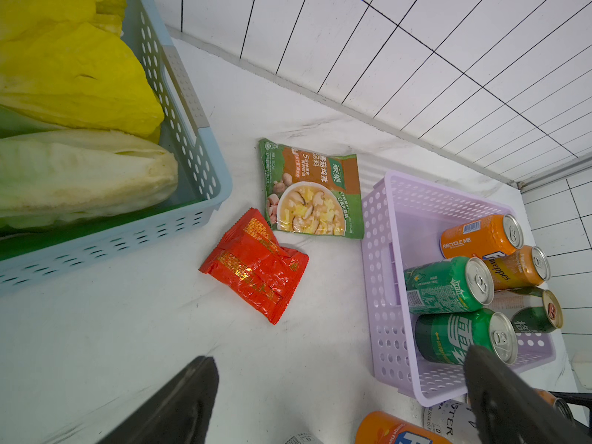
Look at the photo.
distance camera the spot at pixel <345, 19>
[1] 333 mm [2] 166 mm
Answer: [1]
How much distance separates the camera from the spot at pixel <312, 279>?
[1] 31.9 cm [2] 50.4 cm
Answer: [1]
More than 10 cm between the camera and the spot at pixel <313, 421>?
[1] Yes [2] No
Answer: [1]
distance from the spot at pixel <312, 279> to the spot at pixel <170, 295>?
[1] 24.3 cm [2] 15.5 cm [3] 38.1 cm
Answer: [2]
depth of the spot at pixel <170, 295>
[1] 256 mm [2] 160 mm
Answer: [1]
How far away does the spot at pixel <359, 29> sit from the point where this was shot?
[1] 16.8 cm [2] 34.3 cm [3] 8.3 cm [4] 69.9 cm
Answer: [2]
